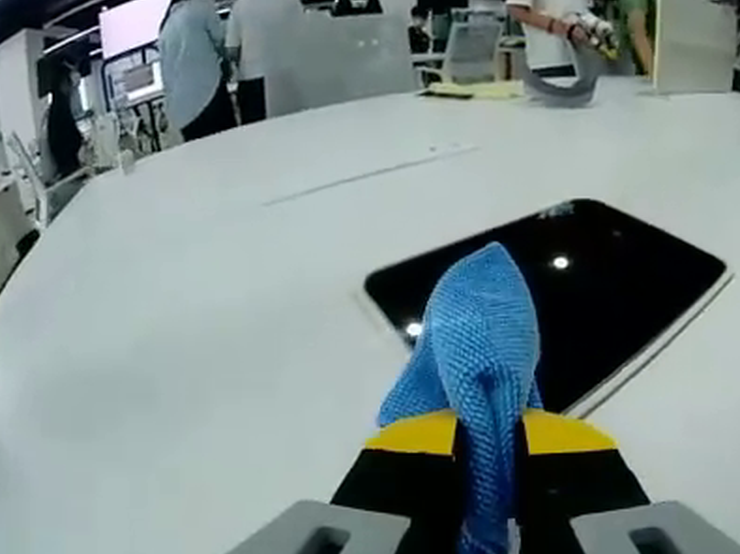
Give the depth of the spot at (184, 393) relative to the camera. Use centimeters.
About 21.4 centimeters from the camera.
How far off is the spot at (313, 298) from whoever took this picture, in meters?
Roughly 0.274 meters.
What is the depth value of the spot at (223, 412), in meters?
Its depth is about 0.200 meters.
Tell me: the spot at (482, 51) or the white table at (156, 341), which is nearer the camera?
The white table at (156, 341) is closest.
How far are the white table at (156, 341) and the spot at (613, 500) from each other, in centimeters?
Somewhere around 28.7 centimeters.
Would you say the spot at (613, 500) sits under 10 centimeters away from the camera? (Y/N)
Y
